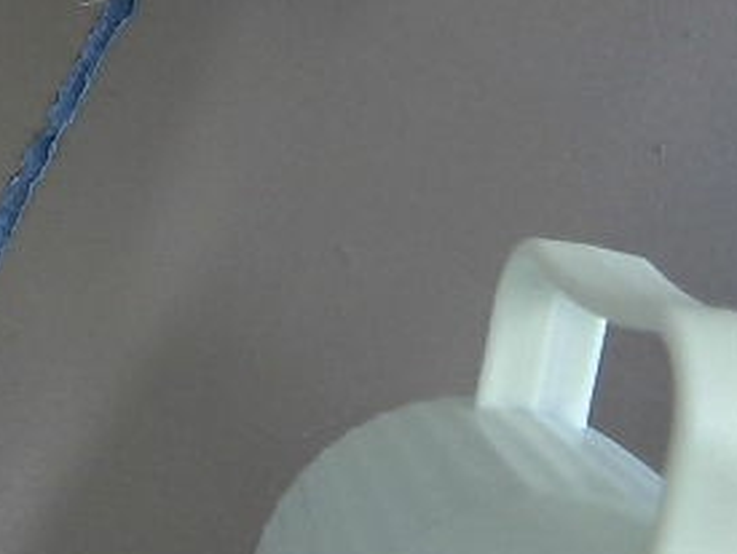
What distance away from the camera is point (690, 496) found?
0.492 ft

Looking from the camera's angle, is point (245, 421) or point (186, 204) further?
point (245, 421)

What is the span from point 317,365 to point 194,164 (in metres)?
0.09

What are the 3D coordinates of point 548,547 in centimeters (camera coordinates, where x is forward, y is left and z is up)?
(15.9, -2.1, -3.3)

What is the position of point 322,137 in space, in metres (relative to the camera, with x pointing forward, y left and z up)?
(0.403, 0.015, 0.045)

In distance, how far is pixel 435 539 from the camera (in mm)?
165

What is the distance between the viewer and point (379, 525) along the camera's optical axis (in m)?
0.17

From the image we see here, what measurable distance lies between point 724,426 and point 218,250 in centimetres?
27.8

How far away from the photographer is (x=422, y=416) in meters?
0.20

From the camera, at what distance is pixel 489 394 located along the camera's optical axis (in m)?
0.23

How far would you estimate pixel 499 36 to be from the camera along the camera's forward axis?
0.40 metres

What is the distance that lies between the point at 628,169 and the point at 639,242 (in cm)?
2.7

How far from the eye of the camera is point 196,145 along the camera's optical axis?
396 millimetres

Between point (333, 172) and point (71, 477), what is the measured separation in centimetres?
14.3

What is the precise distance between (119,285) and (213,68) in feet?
0.26

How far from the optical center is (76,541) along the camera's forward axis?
0.44 m

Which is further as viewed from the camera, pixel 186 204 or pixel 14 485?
pixel 14 485

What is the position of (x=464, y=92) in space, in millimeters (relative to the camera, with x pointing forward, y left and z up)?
(407, -31, 60)

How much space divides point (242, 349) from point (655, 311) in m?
0.27

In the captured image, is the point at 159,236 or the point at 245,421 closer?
the point at 159,236

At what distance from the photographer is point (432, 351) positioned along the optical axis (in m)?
0.44
